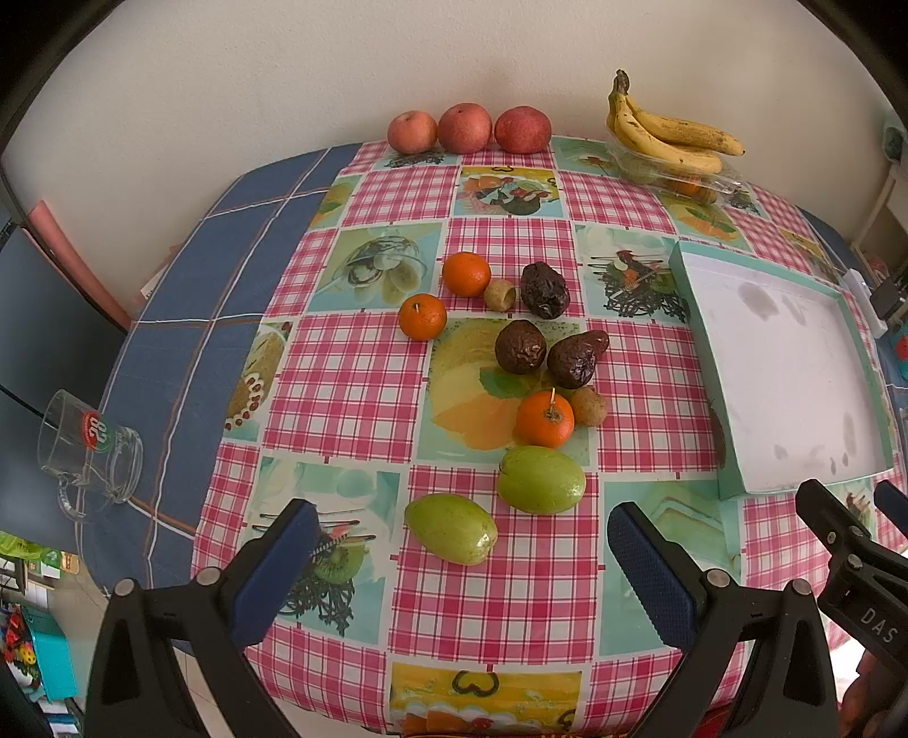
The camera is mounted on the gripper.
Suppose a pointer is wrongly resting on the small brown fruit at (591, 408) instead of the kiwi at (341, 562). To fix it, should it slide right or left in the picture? left
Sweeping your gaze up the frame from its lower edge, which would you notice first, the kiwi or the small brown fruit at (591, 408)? the kiwi
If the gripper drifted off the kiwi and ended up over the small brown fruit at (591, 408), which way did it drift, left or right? right
